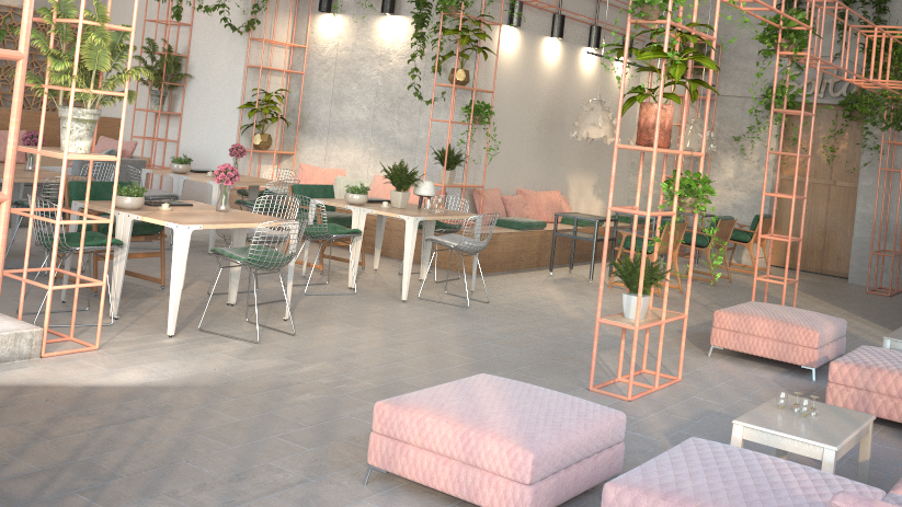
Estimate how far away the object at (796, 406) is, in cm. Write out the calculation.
Edges: (777, 400), (816, 408)
Real size: about 21.3 cm
Apparent size = sqrt((816 - 777)^2 + (408 - 400)^2) = 40 px
Focal length: about 970 px
Depth = focal length * real size / apparent size = 970 * 21.3 / 40 = 516.5 cm
